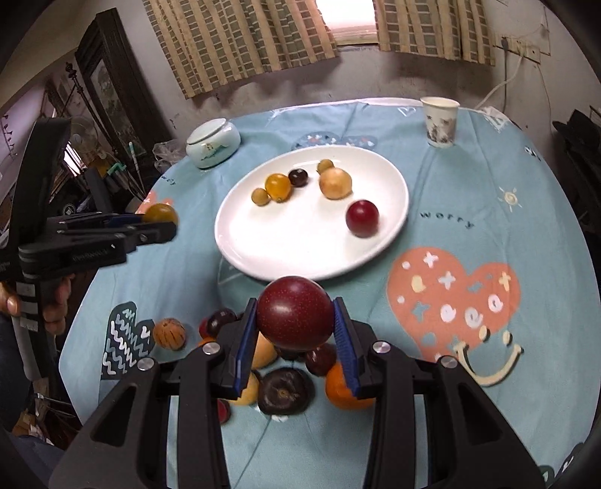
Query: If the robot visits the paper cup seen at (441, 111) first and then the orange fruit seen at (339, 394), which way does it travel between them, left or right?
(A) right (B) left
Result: B
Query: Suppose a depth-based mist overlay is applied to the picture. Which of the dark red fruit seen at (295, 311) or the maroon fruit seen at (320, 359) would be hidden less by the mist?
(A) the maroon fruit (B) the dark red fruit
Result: B
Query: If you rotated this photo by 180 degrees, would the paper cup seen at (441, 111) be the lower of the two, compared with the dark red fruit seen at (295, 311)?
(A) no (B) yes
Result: B
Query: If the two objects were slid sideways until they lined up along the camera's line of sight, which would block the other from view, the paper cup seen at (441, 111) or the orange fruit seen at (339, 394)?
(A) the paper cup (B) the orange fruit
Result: B
